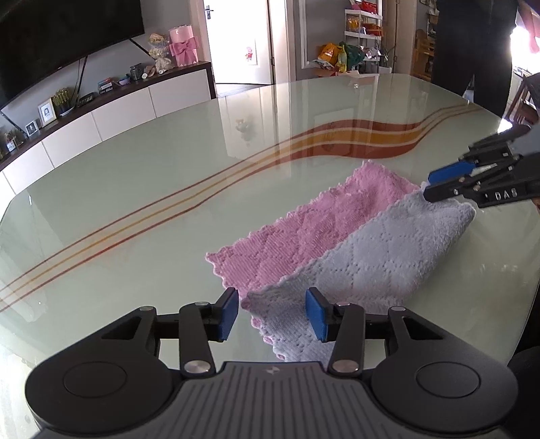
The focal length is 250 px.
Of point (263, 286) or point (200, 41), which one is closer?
point (263, 286)

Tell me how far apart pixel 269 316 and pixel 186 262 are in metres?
0.097

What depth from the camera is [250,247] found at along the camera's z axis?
20.7 cm

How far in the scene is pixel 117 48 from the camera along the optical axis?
114.3 cm

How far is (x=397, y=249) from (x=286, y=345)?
0.110m

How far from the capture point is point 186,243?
0.754 ft

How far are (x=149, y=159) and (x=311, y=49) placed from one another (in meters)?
2.306

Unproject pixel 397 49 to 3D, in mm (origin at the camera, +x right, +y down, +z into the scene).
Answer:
(1717, -2529, 2417)

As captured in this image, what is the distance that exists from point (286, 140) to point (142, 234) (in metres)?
0.238

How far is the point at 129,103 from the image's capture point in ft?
4.012

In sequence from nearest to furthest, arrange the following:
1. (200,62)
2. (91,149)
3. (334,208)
(334,208), (91,149), (200,62)

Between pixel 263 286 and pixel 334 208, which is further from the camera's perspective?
pixel 334 208

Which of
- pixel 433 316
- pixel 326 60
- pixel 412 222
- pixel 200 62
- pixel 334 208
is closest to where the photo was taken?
pixel 433 316

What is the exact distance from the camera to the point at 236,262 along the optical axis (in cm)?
19.9

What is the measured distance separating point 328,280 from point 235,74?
2877 millimetres

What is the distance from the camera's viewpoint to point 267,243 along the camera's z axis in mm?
209

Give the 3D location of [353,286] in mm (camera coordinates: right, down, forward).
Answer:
(57, 35, 167)

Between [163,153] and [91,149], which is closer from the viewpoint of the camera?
[163,153]

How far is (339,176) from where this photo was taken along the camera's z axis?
0.287 metres

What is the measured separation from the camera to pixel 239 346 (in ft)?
0.529

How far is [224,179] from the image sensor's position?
11.62 inches

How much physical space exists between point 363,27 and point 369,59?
14.62 inches

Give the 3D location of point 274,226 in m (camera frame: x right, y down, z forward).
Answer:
(0.003, -0.008, 0.223)
